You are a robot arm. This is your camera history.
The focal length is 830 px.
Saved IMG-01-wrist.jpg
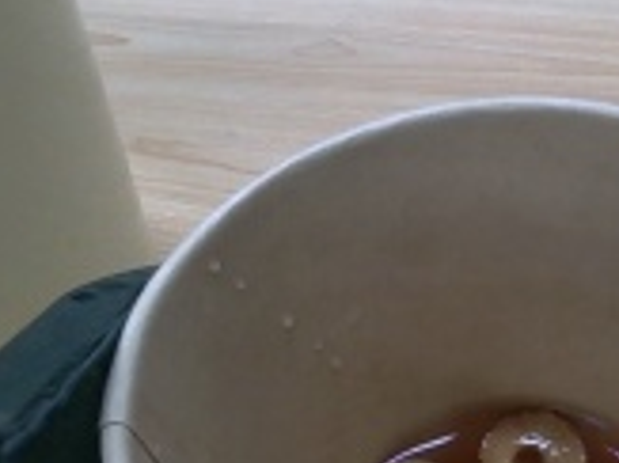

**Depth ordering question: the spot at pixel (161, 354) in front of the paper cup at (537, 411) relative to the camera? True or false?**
True

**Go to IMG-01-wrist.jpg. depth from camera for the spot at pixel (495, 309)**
11.8 cm

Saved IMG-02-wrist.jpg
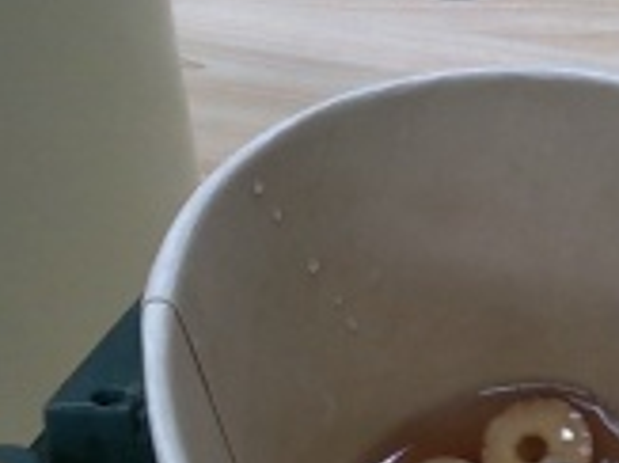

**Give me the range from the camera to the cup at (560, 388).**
13.0 cm

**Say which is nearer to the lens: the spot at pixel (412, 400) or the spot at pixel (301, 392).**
The spot at pixel (301, 392)

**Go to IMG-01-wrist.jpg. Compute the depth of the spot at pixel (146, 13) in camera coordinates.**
31.5 cm

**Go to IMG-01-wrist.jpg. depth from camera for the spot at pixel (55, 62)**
15.2 cm

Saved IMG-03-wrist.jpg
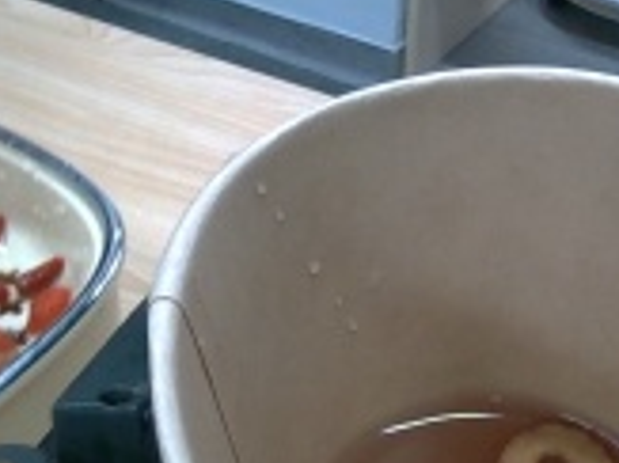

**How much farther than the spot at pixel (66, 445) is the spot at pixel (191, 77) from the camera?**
44.6 cm

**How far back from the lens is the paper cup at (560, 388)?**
13.3 cm

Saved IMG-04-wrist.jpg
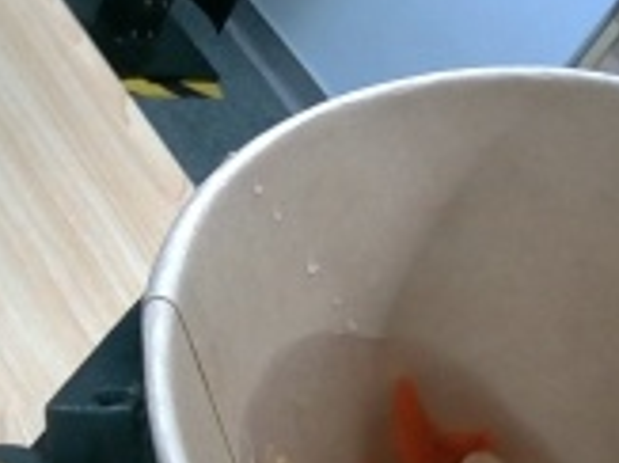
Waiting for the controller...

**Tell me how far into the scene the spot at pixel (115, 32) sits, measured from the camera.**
176.6 cm

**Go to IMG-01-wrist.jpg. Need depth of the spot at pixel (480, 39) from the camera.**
26.3 cm

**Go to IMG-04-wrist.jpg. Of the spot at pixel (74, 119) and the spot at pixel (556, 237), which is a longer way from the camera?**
The spot at pixel (74, 119)

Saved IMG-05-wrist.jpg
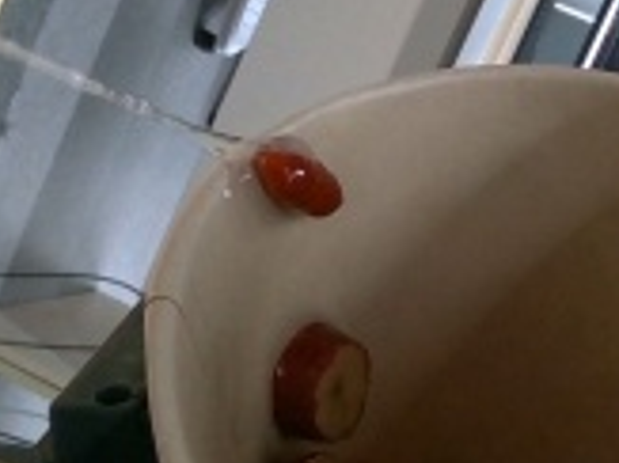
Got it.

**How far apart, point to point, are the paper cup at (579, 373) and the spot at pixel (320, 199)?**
5.8 cm

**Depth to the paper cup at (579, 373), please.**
12.7 cm

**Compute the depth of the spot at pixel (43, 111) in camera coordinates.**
159.9 cm

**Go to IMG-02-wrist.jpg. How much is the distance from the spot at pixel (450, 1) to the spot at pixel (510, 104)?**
24.0 cm

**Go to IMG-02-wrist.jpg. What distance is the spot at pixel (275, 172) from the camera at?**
9.5 cm

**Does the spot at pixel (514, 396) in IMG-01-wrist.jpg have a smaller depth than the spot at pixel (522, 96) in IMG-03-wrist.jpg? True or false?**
False

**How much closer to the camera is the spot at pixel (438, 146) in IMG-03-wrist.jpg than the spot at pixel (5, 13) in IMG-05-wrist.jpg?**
128.5 cm

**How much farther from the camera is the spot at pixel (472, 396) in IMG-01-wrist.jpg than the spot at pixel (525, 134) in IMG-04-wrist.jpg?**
2.6 cm

